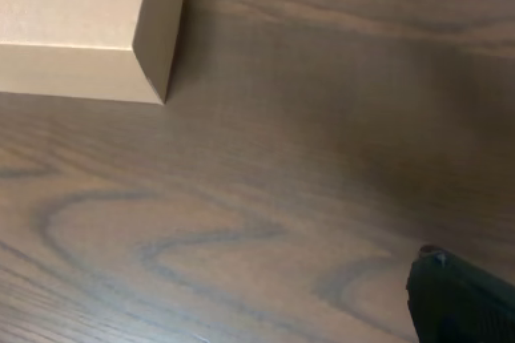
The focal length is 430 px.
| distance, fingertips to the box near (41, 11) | 26.4 cm |
